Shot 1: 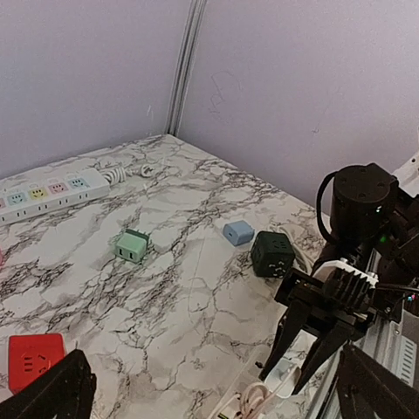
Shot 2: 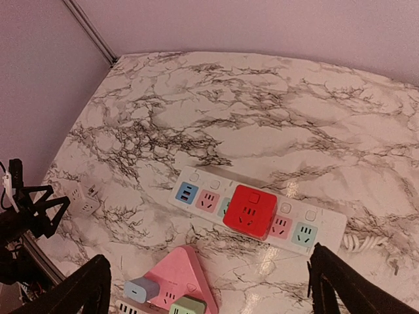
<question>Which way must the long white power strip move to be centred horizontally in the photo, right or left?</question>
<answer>left</answer>
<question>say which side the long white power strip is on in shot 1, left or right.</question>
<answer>left</answer>
